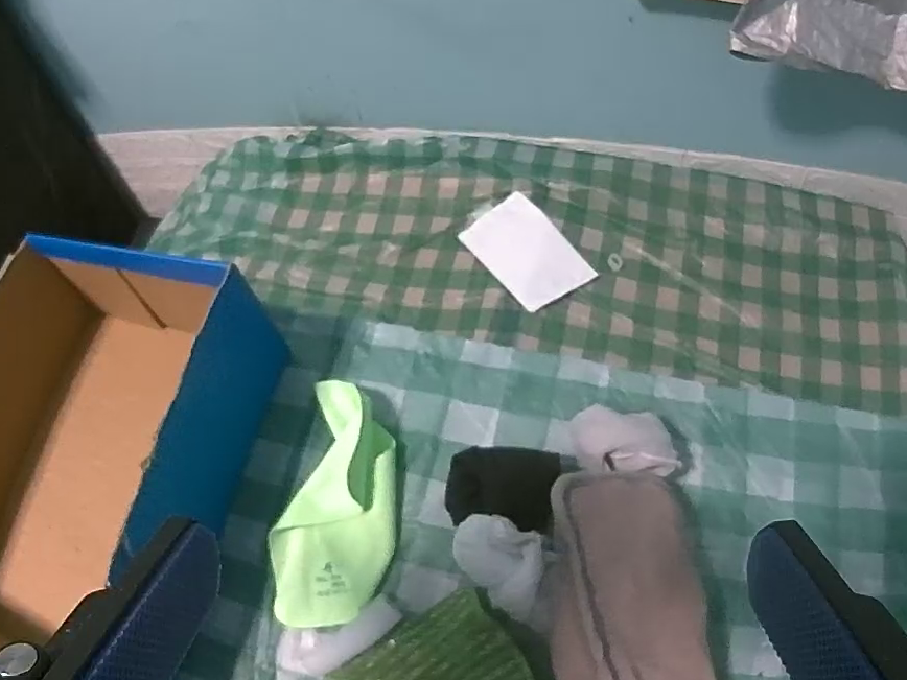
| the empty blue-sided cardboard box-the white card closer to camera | the empty blue-sided cardboard box |
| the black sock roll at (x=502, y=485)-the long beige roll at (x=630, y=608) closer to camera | the long beige roll |
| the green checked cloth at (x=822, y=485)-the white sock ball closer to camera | the white sock ball |
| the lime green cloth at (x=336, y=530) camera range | 399 millimetres |
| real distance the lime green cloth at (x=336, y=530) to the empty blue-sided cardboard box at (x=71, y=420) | 262 millimetres |
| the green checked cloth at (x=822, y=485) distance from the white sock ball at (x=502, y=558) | 227 millimetres |
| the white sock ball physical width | 52 millimetres |
